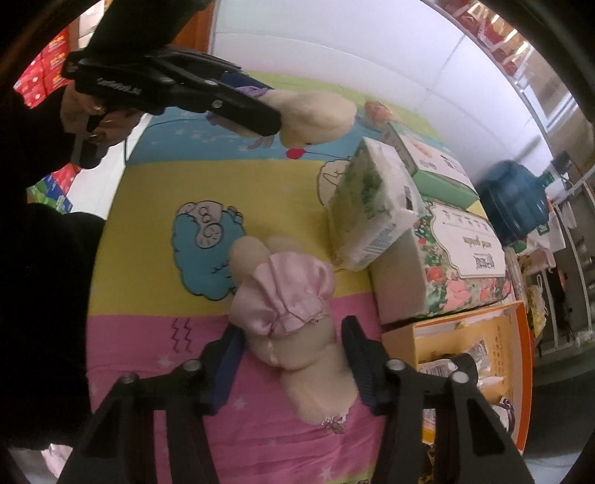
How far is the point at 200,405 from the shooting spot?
2.43 inches

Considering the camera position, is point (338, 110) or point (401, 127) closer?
point (338, 110)

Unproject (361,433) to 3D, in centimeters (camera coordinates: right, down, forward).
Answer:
(4.4, 11.4, 11.4)

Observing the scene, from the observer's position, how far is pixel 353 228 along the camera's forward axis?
0.13 meters

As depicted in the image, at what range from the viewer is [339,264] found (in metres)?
0.16

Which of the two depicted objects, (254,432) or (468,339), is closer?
(254,432)

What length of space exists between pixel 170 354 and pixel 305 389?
80mm

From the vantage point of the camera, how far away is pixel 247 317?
0.10m

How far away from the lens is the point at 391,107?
1.146 feet

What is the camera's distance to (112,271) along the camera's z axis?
0.12 meters

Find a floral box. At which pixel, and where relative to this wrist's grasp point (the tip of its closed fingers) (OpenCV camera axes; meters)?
(457, 261), offset (0.102, -0.036, -0.012)

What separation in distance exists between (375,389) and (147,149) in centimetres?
24.8

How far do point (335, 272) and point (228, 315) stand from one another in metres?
0.08

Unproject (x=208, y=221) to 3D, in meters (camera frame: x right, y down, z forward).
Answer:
(-0.061, -0.027, 0.153)

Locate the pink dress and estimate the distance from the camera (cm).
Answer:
[286, 317], 9.9 cm

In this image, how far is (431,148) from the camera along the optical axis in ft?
0.52

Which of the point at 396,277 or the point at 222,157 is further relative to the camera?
the point at 222,157

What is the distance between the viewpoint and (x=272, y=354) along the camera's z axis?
9.9 cm

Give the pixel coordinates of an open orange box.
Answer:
(517, 372)

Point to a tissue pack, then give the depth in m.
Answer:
(368, 209), 0.116 m

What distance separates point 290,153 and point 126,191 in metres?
0.15
